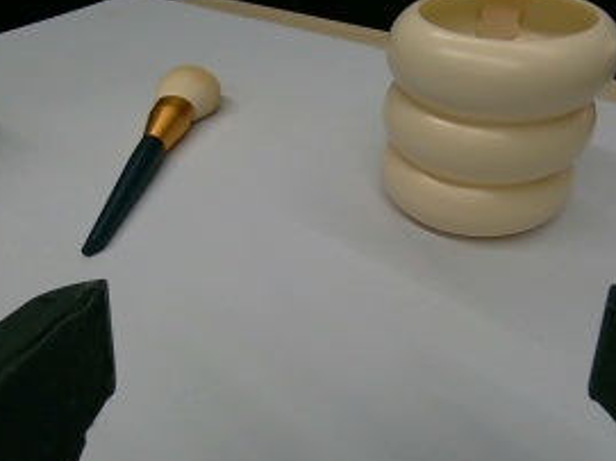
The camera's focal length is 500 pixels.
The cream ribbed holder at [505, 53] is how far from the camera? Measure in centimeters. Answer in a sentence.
From where the picture was taken, the cream ribbed holder at [505, 53] is about 19.8 cm away.
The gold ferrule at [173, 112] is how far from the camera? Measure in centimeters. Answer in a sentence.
From where the picture was taken, the gold ferrule at [173, 112] is about 33.8 cm away.
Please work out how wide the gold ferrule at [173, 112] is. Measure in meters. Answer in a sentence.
The estimated width of the gold ferrule at [173, 112] is 0.027 m.
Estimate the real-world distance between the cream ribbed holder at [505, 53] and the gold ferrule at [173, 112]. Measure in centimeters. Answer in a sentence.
Measured in 3D, the distance from the cream ribbed holder at [505, 53] to the gold ferrule at [173, 112] is 22.1 cm.
